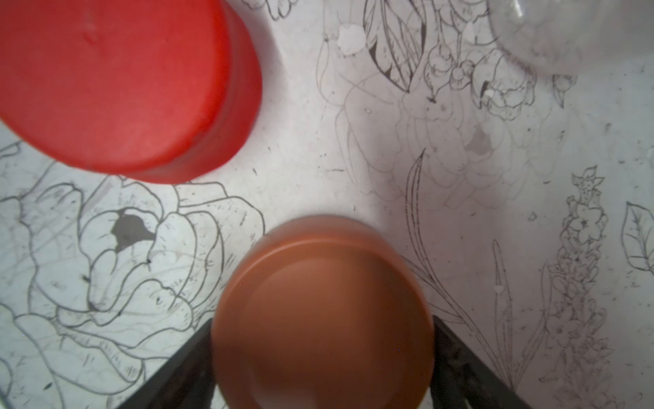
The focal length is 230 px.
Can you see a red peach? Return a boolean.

false

